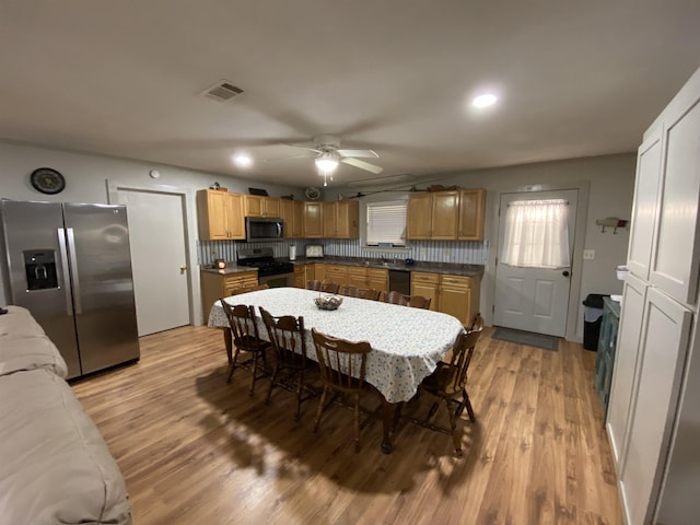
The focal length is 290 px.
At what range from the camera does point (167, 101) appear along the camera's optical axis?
204 centimetres

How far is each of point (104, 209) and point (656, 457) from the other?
4.32 metres

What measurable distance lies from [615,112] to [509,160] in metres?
1.53

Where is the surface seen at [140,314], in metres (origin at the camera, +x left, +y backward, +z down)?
(2.88, -4.03, 0.71)

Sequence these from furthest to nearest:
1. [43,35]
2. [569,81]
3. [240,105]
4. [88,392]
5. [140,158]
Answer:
[140,158], [88,392], [240,105], [569,81], [43,35]

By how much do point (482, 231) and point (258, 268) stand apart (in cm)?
352

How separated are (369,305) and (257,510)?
5.72 ft

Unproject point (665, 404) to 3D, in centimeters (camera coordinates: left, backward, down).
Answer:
(-124, -116, 56)

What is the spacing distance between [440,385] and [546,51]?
2.02 metres

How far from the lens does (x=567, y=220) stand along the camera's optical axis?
386cm

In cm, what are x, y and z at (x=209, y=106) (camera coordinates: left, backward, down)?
(102, -213, -113)

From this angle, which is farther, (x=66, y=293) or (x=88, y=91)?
(x=66, y=293)

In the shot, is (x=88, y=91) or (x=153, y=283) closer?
(x=88, y=91)

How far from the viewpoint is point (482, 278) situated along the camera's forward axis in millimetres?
4500

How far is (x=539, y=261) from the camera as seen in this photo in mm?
4070

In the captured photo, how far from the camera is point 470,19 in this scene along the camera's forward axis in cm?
127

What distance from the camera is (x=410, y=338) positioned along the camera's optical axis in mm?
2031

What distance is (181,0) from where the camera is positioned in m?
1.15

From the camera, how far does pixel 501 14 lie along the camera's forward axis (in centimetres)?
124

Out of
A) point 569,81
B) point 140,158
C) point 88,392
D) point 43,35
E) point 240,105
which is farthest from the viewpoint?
point 140,158

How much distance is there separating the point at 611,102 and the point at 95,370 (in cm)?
506

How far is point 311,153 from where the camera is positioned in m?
3.01

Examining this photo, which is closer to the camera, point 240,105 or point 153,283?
point 240,105
